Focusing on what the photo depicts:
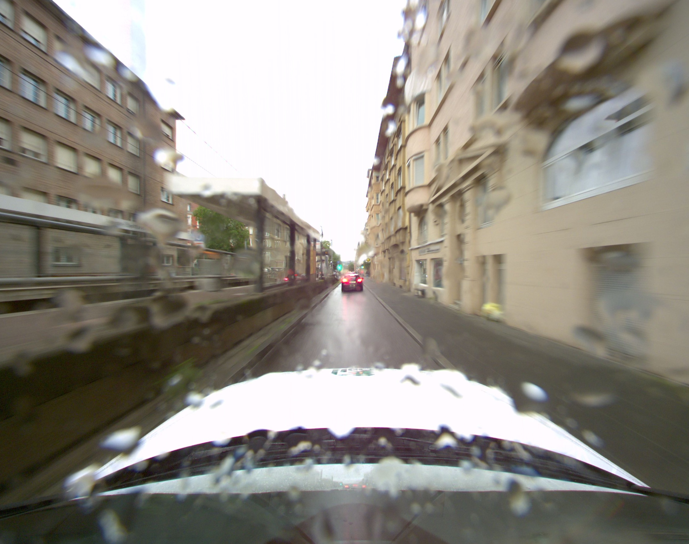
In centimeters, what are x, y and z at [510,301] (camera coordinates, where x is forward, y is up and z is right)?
(685, -81, 429)

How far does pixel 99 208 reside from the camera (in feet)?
63.7

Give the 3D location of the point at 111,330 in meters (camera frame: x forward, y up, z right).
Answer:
(2.37, -0.55, -2.19)

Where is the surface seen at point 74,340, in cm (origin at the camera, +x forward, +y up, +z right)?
(207, -56, -221)

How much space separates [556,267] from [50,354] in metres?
7.27

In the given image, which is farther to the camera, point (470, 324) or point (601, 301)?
point (470, 324)

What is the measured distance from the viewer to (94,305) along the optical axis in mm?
4159

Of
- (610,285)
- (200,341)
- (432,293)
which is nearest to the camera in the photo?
(200,341)

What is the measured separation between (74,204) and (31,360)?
23776 millimetres

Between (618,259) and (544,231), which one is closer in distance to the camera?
(618,259)

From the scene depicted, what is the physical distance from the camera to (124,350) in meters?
2.35

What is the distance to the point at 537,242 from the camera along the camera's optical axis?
5861 millimetres

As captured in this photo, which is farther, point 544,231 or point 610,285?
point 544,231

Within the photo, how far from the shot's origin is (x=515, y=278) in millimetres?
6660

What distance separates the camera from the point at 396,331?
6.65m

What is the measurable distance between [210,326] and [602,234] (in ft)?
21.2

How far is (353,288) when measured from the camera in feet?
66.3

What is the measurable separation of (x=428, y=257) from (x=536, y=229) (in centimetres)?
827

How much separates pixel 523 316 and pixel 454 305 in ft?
13.2

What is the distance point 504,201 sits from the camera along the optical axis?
7.17 metres

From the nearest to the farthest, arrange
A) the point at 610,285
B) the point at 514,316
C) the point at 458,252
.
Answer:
the point at 610,285 → the point at 514,316 → the point at 458,252

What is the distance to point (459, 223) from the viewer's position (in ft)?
34.0

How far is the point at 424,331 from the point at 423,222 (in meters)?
10.9
